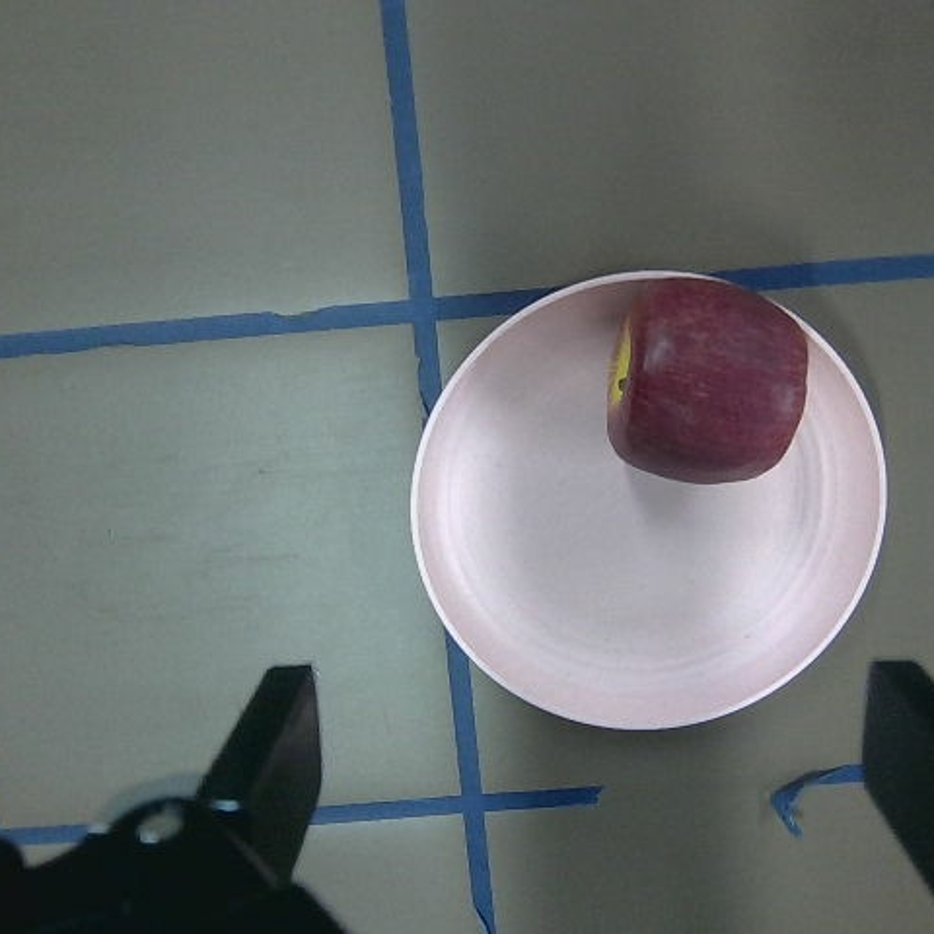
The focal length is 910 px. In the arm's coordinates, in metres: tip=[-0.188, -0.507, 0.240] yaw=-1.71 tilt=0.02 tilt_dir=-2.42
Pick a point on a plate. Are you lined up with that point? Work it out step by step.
Plate: pixel (631, 598)
Going straight down, the gripper lands at: (554, 431)
Error right in the picture ≈ 0.034 m
Error up in the picture ≈ -0.078 m
Picture right, in the arm's axes = (cos(yaw), sin(yaw)) = (cos(-1.71), sin(-1.71)) = (-0.139, -0.990)
Picture up, in the arm's axes = (-sin(yaw), cos(yaw)) = (0.990, -0.139)
Move = error right · picture right + error up · picture up = 0.034 · (-0.139, -0.990) + (-0.078) · (0.990, -0.139) = (-0.082, -0.023) m
New position = tip + move = (-0.188, -0.507) + (-0.082, -0.023) = (-0.270, -0.530) m
Length of the move = √((-0.082)² + (-0.023)²) = 0.085 m
Lined up (within 0.02 m)? 0.085 ≥ 0.02, so no
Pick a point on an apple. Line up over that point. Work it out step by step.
Apple: pixel (709, 360)
Going straight down, the gripper lands at: (554, 431)
Error right in the picture ≈ 0.052 m
Error up in the picture ≈ 0.038 m
Picture right, in the arm's axes = (cos(yaw), sin(yaw)) = (cos(-1.71), sin(-1.71)) = (-0.139, -0.990)
Picture up, in the arm's axes = (-sin(yaw), cos(yaw)) = (0.990, -0.139)
Move = error right · picture right + error up · picture up = 0.052 · (-0.139, -0.990) + 0.038 · (0.990, -0.139) = (0.030, -0.057) m
New position = tip + move = (-0.188, -0.507) + (0.030, -0.057) = (-0.158, -0.564) m
Length of the move = √(0.030² + (-0.057)²) = 0.064 m
Lined up already (within 0.02 m)? 0.064 ≥ 0.02, so no
